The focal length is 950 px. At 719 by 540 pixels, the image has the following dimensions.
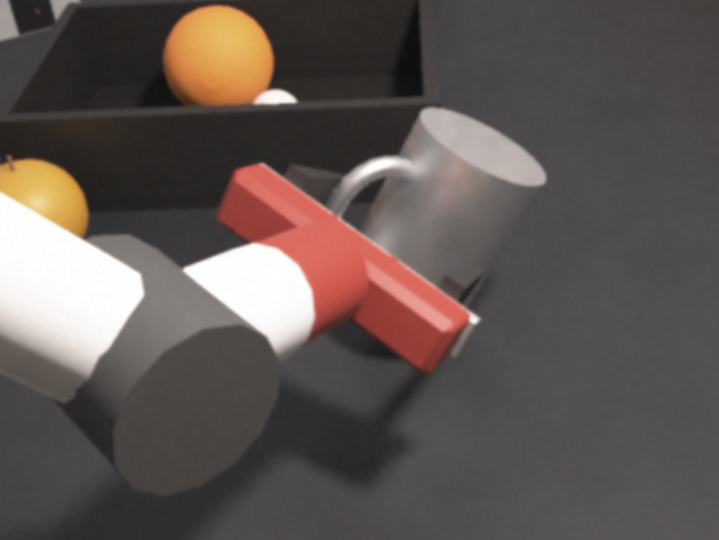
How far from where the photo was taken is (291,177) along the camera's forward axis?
0.448 meters

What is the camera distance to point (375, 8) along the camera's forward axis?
779 millimetres

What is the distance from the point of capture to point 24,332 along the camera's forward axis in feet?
0.874

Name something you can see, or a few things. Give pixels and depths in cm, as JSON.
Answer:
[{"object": "mug", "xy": [446, 196], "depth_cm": 47.7}]

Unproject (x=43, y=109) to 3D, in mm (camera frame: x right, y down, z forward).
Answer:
(-233, -118, 704)

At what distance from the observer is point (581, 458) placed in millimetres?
474

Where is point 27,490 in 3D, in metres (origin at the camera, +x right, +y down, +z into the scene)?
(-0.168, 0.112, 0.479)

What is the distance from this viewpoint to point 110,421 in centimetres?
27.1

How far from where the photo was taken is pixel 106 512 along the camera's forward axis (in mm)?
465

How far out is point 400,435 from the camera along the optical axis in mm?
494

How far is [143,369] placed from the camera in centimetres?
26.9
